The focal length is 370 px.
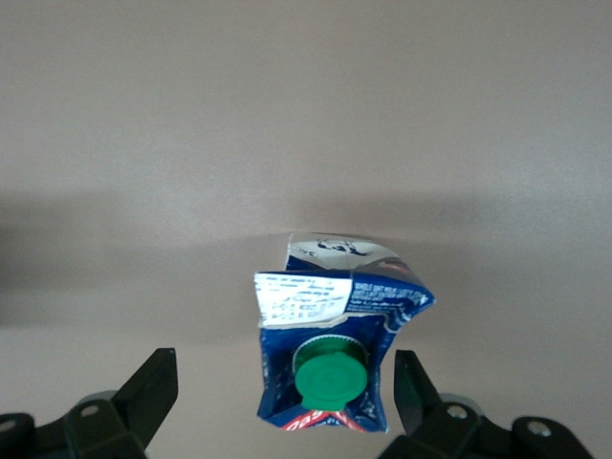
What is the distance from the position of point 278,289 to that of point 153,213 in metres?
0.235

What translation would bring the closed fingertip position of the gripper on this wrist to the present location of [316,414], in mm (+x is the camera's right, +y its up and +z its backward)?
(14, -19, -2)

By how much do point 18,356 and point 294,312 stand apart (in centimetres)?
34.2

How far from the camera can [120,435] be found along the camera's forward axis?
9.1 centimetres

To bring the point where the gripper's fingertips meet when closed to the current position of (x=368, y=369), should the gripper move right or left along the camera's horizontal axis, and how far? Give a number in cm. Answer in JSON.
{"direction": "right", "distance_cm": 3.5}

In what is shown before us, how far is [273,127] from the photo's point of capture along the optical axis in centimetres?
32.1

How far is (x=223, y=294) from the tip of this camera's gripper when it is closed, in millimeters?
182

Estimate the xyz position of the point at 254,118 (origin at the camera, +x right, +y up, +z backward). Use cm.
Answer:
(-4.7, 10.0, -32.1)

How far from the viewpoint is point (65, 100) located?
32.0 cm

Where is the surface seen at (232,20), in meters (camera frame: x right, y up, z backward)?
(-0.065, 0.182, -0.314)

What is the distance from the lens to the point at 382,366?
33.7cm

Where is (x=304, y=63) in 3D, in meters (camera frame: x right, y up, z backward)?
(-0.004, 0.146, -0.317)

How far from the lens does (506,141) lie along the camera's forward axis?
32.1 cm

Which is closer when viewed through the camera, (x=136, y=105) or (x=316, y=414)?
(x=316, y=414)

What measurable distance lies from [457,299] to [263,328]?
0.804 feet

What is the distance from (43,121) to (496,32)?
40.0 centimetres

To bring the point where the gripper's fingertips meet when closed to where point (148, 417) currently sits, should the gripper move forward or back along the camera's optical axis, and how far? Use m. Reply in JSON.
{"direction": "back", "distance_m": 0.039}

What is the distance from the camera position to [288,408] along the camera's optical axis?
0.160m

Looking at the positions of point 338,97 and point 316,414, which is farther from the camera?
point 338,97

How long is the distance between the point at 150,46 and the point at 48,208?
0.557ft

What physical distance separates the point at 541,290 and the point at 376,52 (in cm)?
25.7

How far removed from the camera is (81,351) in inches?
13.34

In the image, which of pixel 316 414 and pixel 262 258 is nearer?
pixel 316 414

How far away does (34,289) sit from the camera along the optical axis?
334mm

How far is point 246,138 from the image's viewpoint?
0.322 m
